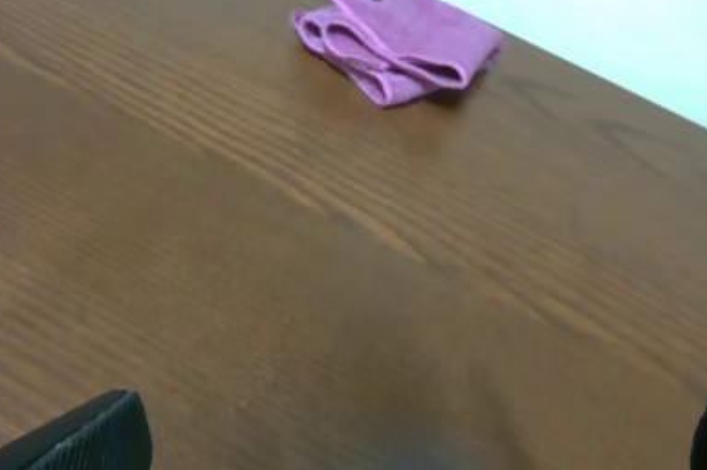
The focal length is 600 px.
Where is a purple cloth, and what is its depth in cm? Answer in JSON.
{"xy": [409, 46], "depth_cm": 42.7}
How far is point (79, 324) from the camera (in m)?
0.240
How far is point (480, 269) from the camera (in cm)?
34.1
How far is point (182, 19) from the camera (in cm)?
42.4
